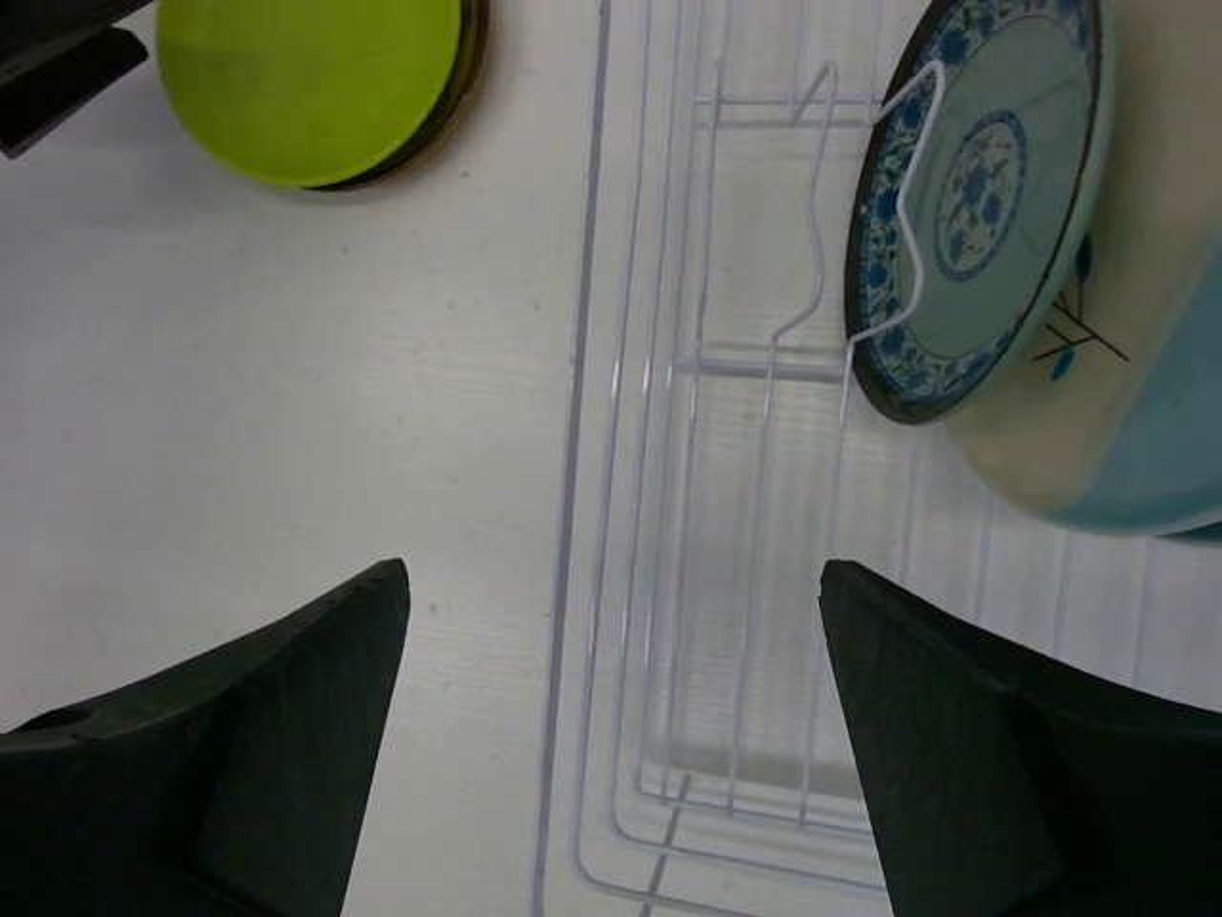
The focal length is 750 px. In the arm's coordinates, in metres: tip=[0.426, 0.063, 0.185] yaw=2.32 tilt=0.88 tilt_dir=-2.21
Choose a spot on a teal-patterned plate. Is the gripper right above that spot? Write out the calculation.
Teal-patterned plate: pixel (986, 191)
Spot straight below the gripper: (704, 521)
Gap right in the image ≈ 0.099 m
Gap up in the image ≈ 0.111 m
Image right, in the arm's axes = (cos(yaw), sin(yaw)) = (cos(2.32), sin(2.32)) = (-0.681, 0.732)
Image up, in the arm's axes = (-sin(yaw), cos(yaw)) = (-0.732, -0.681)
Move = gap right × image right + gap up × image up = 0.099 × (-0.681, 0.732) + 0.111 × (-0.732, -0.681) = (-0.149, -0.003) m
Goal = tip + move = (0.426, 0.063) + (-0.149, -0.003) = (0.277, 0.060) m
Length of the move = √((-0.149)² + (-0.003)²) = 0.149 m
Lined up (within 0.02 m)? 0.149 ≥ 0.02, so no
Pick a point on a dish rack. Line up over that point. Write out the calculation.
Dish rack: pixel (652, 574)
Spot straight below the gripper: (704, 521)
Gap right in the image ≈ -0.024 m
Gap up in the image ≈ -0.024 m
Image right, in the arm's axes = (cos(yaw), sin(yaw)) = (cos(2.32), sin(2.32)) = (-0.681, 0.732)
Image up, in the arm's axes = (-sin(yaw), cos(yaw)) = (-0.732, -0.681)
Move = gap right × image right + gap up × image up = -0.024 × (-0.681, 0.732) + (-0.024) × (-0.732, -0.681) = (0.034, -0.001) m
Goal = tip + move = (0.426, 0.063) + (0.034, -0.001) = (0.460, 0.062) m
Length of the move = √(0.034² + (-0.001)²) = 0.034 m
Lined up before the move (within 0.02 m)? 0.034 ≥ 0.02, so no
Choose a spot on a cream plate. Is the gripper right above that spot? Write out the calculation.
Cream plate: pixel (1070, 449)
Spot straight below the gripper: (704, 521)
Gap right in the image ≈ 0.118 m
Gap up in the image ≈ 0.027 m
Image right, in the arm's axes = (cos(yaw), sin(yaw)) = (cos(2.32), sin(2.32)) = (-0.681, 0.732)
Image up, in the arm's axes = (-sin(yaw), cos(yaw)) = (-0.732, -0.681)
Move = gap right × image right + gap up × image up = 0.118 × (-0.681, 0.732) + 0.027 × (-0.732, -0.681) = (-0.100, 0.068) m
Goal = tip + move = (0.426, 0.063) + (-0.100, 0.068) = (0.326, 0.131) m
Length of the move = √((-0.100)² + 0.068²) = 0.121 m
Lined up (within 0.02 m)? 0.121 ≥ 0.02, so no
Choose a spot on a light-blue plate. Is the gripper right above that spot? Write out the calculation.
Light-blue plate: pixel (1165, 490)
Spot straight below the gripper: (704, 521)
Gap right in the image ≈ 0.128 m
Gap up in the image ≈ 0.016 m
Image right, in the arm's axes = (cos(yaw), sin(yaw)) = (cos(2.32), sin(2.32)) = (-0.681, 0.732)
Image up, in the arm's axes = (-sin(yaw), cos(yaw)) = (-0.732, -0.681)
Move = gap right × image right + gap up × image up = 0.128 × (-0.681, 0.732) + 0.016 × (-0.732, -0.681) = (-0.099, 0.083) m
Goal = tip + move = (0.426, 0.063) + (-0.099, 0.083) = (0.327, 0.146) m
Length of the move = √((-0.099)² + 0.083²) = 0.129 m
Lined up (within 0.02 m)? 0.129 ≥ 0.02, so no
